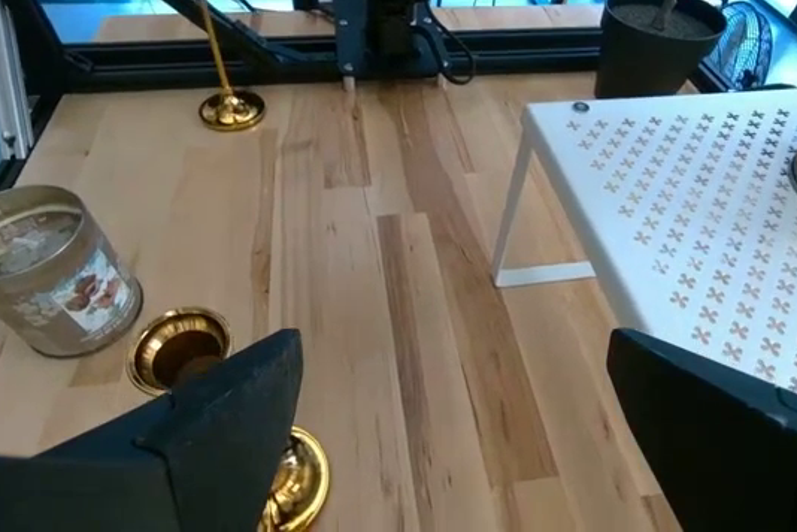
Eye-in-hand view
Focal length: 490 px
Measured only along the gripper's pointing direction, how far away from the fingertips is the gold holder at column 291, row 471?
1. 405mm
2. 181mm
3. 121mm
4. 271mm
3. 121mm
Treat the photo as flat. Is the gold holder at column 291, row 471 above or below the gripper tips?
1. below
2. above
1. below
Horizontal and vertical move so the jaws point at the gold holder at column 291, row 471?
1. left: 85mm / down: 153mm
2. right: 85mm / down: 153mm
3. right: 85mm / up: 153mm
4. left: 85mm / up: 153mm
1. left: 85mm / down: 153mm
